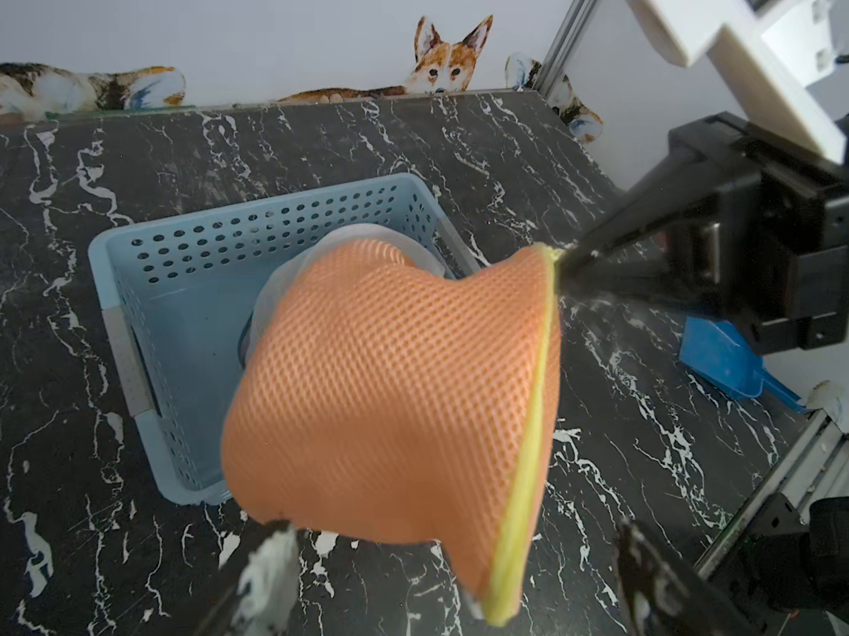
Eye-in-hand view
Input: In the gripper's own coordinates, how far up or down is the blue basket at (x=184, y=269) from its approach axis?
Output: down by 0.046 m
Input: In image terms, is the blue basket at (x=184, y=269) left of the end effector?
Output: yes
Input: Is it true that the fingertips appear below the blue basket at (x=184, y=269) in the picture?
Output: yes
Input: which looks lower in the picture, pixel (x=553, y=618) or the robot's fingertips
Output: pixel (x=553, y=618)
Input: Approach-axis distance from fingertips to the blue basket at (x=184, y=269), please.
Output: 0.279 m
